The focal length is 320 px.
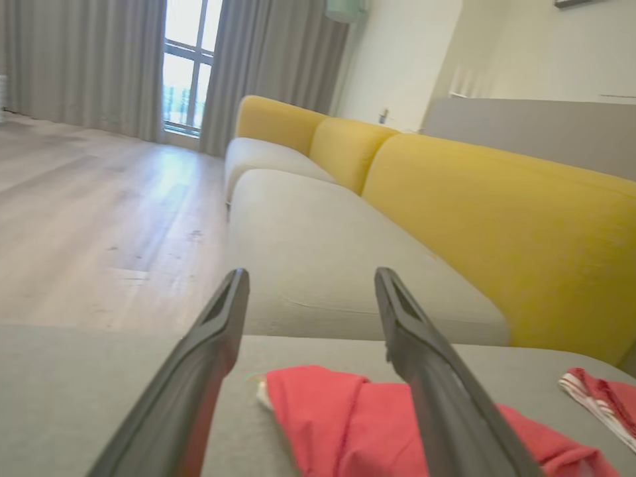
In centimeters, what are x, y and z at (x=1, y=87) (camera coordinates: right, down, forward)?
(-224.8, -108.3, 217.6)

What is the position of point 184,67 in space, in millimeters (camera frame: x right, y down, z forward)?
(-1297, -1665, 3145)

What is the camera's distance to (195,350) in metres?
0.073

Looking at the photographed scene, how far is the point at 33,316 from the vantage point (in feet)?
2.475

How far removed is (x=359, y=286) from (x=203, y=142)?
10.283 feet

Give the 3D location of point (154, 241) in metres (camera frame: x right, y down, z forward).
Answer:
(-0.661, 0.012, 1.289)

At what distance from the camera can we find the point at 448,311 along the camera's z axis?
63.3cm

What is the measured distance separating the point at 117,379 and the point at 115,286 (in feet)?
2.713

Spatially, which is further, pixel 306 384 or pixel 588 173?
pixel 588 173

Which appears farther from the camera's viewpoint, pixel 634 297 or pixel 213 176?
pixel 213 176

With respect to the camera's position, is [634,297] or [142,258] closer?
[634,297]

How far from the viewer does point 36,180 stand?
5.019 ft

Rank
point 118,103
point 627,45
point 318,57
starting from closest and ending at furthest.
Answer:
point 627,45, point 118,103, point 318,57

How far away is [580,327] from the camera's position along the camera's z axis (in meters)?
0.662

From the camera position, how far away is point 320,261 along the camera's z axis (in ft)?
2.106

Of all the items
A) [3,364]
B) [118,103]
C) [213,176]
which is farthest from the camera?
[118,103]

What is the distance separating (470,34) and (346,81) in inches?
63.52

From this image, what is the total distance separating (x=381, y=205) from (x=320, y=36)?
2.559 meters

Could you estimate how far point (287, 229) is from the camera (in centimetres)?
76.8

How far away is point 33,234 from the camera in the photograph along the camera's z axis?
3.584ft

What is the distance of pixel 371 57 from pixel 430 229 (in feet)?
6.781

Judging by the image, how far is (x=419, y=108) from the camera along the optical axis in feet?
6.064

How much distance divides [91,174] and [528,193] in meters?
2.084
